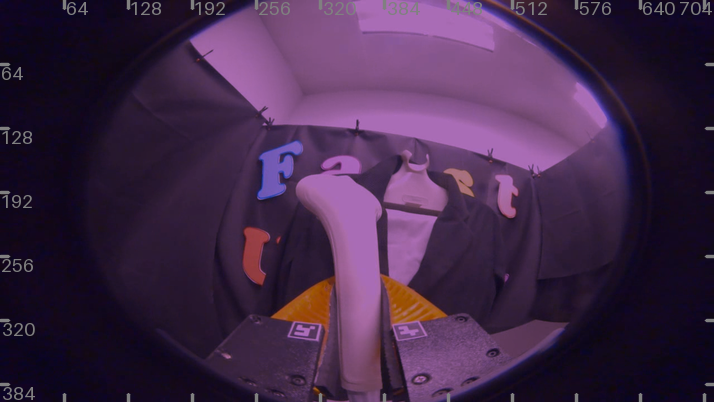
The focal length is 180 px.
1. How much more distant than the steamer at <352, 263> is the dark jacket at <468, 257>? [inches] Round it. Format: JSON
{"value_in": 6}
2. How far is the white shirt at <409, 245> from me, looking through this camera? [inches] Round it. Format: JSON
{"value_in": 11}
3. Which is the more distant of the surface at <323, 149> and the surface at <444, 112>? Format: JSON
{"value": "surface at <444, 112>"}
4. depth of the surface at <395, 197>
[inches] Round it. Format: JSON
{"value_in": 13}
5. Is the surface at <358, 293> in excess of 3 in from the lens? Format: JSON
{"value": true}
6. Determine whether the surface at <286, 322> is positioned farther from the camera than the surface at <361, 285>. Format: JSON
{"value": false}
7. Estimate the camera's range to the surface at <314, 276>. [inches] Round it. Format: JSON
{"value_in": 10}
